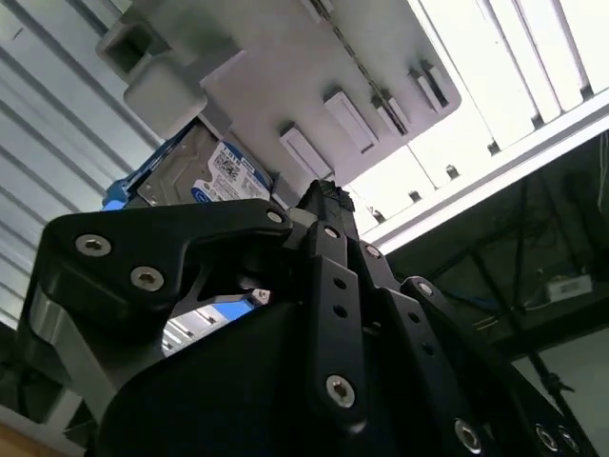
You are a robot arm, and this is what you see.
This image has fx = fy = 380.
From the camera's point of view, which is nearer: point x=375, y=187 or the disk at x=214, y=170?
The disk at x=214, y=170.

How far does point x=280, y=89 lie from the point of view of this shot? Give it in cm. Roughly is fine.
30 centimetres.

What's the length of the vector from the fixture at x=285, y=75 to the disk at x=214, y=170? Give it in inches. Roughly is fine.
4 inches.

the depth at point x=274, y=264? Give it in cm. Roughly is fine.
11 centimetres.

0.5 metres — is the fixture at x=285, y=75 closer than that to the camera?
Yes.

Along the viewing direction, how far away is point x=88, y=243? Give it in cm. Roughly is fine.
7 centimetres.

